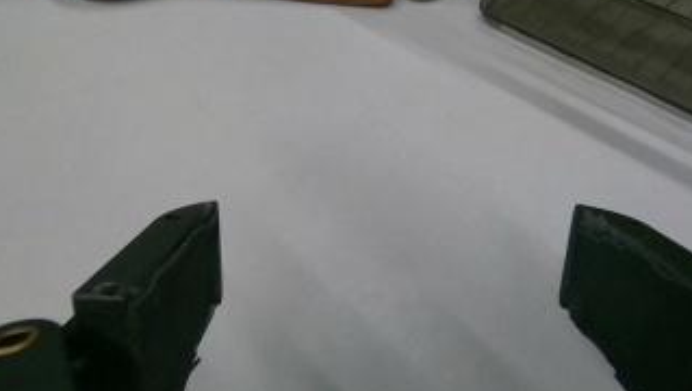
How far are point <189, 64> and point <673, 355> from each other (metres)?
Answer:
0.194 m
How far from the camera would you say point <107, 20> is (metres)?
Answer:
0.229 m
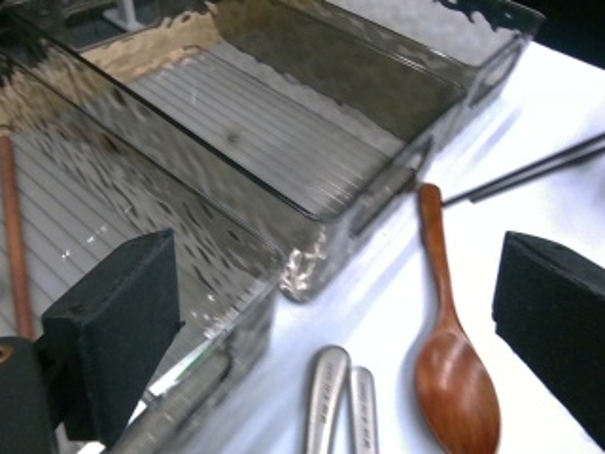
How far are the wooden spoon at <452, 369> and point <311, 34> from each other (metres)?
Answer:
0.252 m
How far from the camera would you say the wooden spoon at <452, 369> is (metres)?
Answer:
0.203 m
